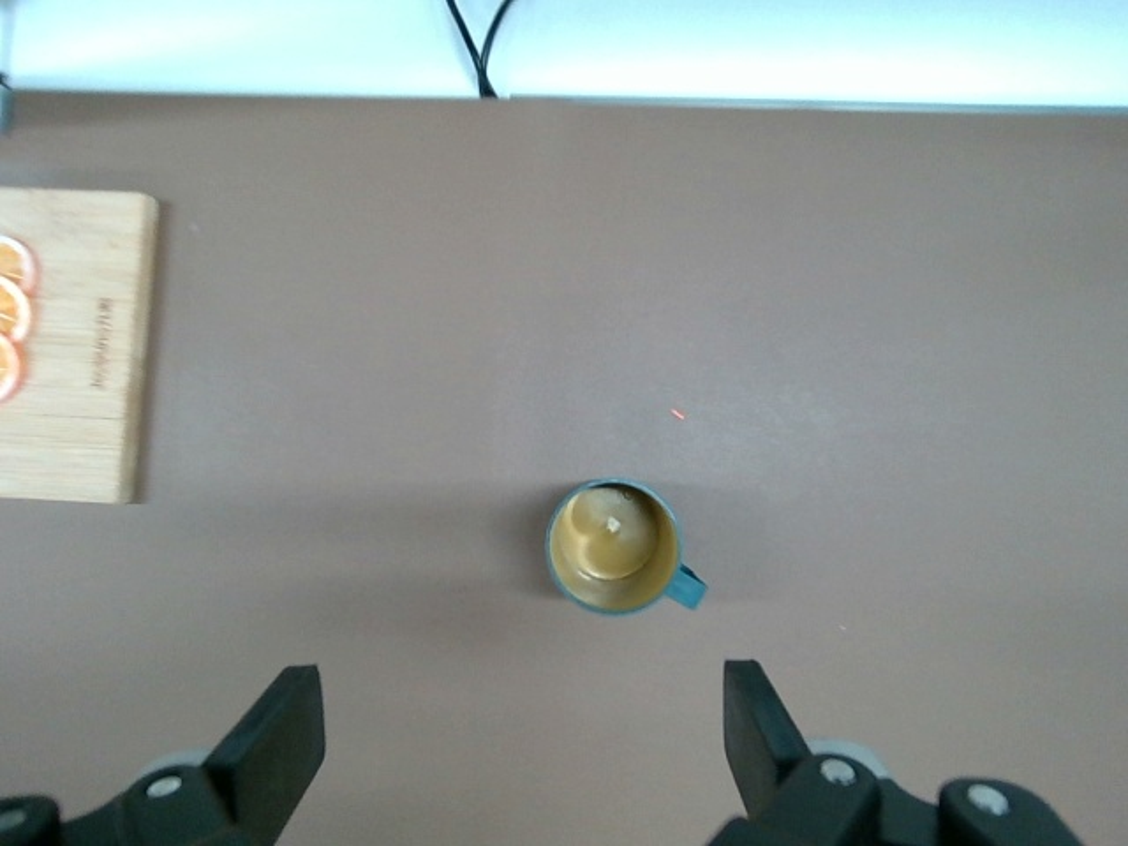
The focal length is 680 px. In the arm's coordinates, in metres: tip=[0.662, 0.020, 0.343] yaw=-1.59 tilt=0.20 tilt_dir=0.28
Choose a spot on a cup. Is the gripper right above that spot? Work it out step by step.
Cup: at (612, 538)
Going straight down, the gripper lands at: (578, 542)
Offset right in the picture ≈ 0.025 m
Offset up in the picture ≈ 0.002 m
Picture right, in the arm's axes = (cos(yaw), sin(yaw)) = (cos(-1.59), sin(-1.59)) = (-0.019, -1.000)
Picture up, in the arm's axes = (-sin(yaw), cos(yaw)) = (1.000, -0.019)
Move = offset right × picture right + offset up × picture up = 0.025 × (-0.019, -1.000) + 0.002 × (1.000, -0.019) = (0.002, -0.025) m
Goal = tip + move = (0.662, 0.020) + (0.002, -0.025) = (0.664, -0.005) m
Length of the move = √(0.002² + (-0.025)²) = 0.025 m
Lined up (within 0.02 m)? 0.025 ≥ 0.02, so no
